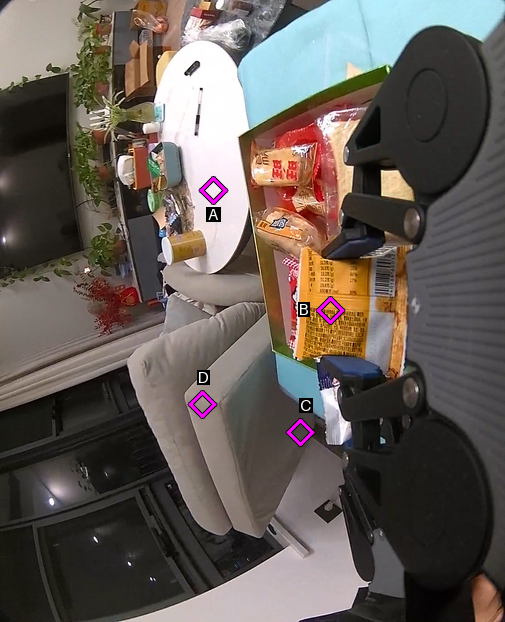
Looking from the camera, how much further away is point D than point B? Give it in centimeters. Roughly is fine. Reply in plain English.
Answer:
Around 30 cm deeper.
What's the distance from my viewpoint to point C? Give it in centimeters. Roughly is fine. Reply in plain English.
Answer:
Around 77 cm.
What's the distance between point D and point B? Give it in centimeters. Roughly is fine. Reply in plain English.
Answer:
Approximately 36 cm.
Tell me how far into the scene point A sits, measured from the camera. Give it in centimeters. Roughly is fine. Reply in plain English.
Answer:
70 cm or so.
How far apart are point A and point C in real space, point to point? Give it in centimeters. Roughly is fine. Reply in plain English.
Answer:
They're about 71 cm apart.
